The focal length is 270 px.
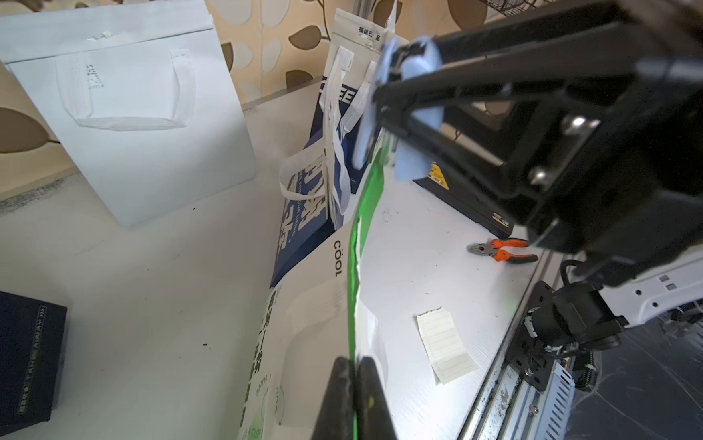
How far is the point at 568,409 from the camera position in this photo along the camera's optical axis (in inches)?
16.74

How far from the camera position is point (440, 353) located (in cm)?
43.2

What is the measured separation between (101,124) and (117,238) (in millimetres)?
161

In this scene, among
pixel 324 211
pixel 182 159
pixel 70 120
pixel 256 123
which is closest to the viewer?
pixel 324 211

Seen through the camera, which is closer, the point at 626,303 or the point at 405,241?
the point at 626,303

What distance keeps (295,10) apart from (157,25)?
0.352 metres

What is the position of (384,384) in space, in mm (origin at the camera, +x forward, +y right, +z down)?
(392, 48, 224)

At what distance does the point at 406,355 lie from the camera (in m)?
0.420

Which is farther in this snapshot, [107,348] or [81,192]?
[81,192]

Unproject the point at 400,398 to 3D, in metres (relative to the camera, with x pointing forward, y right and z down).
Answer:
(0.387, 0.071, 0.241)

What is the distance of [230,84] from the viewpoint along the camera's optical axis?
428mm

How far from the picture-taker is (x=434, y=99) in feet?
0.356

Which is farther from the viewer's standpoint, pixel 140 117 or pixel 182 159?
pixel 182 159

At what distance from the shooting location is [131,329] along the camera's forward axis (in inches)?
14.18

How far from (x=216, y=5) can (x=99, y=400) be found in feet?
1.939

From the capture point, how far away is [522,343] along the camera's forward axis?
464 millimetres

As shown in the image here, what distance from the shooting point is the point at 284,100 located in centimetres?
68.0

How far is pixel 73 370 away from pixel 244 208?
28.8 cm

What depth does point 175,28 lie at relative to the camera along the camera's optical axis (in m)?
0.366

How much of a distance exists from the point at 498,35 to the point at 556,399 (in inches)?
21.27

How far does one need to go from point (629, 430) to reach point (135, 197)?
856 mm

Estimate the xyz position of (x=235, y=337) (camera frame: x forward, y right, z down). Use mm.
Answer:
(382, -164, 156)

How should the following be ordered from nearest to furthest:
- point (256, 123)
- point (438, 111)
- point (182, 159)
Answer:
point (438, 111) → point (182, 159) → point (256, 123)
